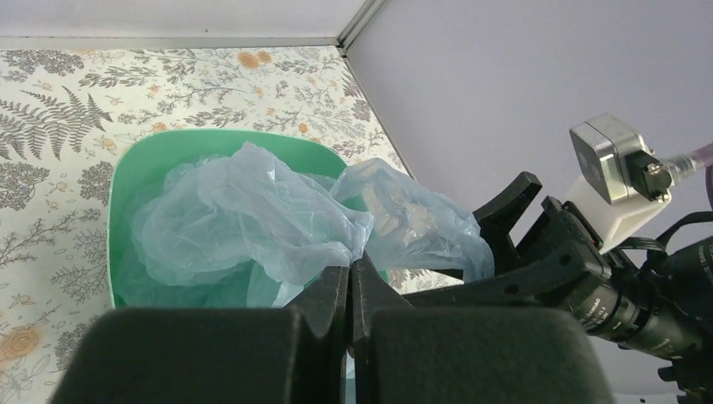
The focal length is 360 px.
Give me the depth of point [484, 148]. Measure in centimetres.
Roughly 76.7cm from the viewpoint.
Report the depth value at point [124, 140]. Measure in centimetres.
Around 49.3cm.
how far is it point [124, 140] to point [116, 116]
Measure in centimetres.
They're about 3.8cm apart.
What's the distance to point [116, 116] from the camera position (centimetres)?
Close to 49.9cm.
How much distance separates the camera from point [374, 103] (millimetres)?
Looks like 860mm.
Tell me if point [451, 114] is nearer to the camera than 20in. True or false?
false
